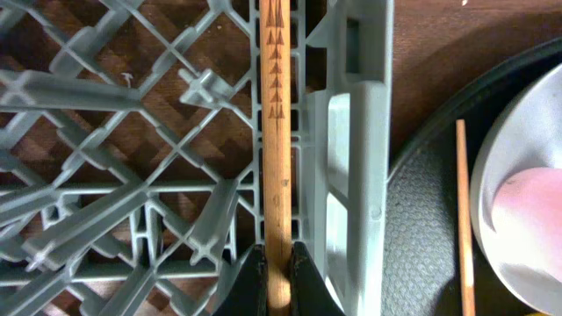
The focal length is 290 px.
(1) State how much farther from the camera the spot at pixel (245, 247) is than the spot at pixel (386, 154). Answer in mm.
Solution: Approx. 96 mm.
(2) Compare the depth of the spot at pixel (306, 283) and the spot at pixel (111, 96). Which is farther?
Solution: The spot at pixel (111, 96).
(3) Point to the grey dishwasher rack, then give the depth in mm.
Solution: (351, 175), 92 mm
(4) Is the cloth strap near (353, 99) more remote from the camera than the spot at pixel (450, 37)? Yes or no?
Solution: The camera can't see the cloth strap from here.
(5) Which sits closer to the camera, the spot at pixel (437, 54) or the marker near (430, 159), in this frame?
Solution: There isn't a marker in this view.
